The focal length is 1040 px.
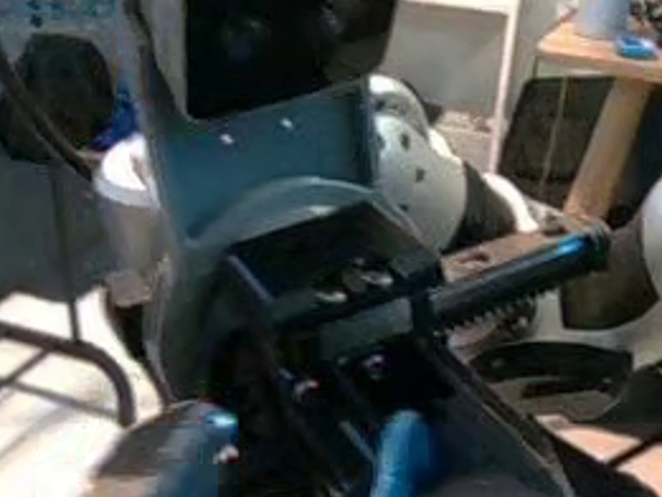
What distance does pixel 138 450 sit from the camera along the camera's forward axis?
0.314ft

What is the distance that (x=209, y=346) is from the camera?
0.235 meters

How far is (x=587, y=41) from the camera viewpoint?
1538 mm

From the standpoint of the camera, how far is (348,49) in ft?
0.684

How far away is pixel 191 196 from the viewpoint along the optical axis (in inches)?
9.10

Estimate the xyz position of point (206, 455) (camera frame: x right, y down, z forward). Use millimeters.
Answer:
(-12, 20, 100)

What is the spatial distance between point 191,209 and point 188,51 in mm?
49

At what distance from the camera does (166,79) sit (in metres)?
0.217

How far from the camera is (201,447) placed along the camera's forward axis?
9.9cm

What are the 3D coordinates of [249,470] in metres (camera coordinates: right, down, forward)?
(-0.017, 0.047, 0.216)

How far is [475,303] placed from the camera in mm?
217

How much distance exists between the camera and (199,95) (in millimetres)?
204

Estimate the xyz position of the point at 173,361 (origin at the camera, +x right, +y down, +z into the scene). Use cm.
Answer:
(-3.7, 2.7, 24.7)
